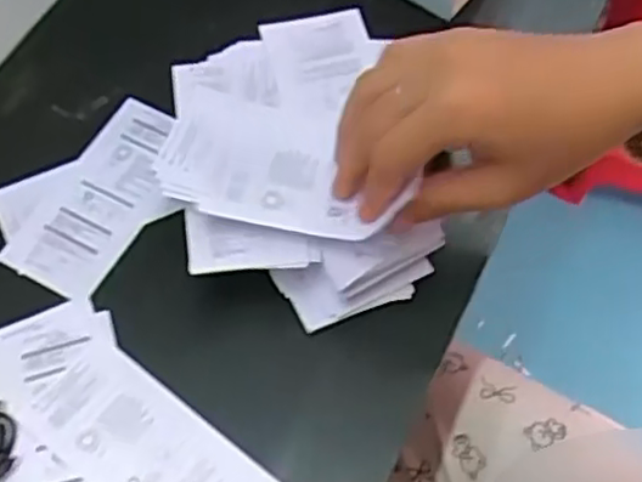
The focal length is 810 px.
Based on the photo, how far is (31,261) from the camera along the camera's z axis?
417 mm

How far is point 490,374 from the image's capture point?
55.9 centimetres

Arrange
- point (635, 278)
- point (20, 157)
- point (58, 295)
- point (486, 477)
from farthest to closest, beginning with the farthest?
1. point (635, 278)
2. point (486, 477)
3. point (20, 157)
4. point (58, 295)

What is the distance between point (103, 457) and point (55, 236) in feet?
0.406

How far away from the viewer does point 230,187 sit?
0.382 metres

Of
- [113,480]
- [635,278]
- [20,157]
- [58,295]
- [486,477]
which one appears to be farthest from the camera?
[635,278]

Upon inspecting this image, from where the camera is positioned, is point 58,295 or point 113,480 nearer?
point 113,480

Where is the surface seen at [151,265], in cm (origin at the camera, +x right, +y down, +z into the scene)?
(-8.6, 1.3, 40.9)

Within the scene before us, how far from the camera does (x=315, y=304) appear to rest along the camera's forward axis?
389 mm

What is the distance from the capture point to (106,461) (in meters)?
0.361

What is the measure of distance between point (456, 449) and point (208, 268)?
0.807ft

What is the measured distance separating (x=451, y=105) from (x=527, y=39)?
0.048 m

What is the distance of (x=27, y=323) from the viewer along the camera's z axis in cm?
39.8

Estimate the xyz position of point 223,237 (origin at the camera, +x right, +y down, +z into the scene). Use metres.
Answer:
(-0.046, -0.001, 0.378)

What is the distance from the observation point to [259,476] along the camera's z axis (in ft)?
1.178

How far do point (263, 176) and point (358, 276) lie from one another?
6.5cm

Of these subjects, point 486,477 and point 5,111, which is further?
point 486,477

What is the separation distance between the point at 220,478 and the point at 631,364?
1.640ft

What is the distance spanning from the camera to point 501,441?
1.719 ft

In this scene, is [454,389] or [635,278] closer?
[454,389]

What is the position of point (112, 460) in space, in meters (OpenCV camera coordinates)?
(-0.095, 0.100, 0.362)

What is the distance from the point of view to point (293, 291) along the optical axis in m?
0.392
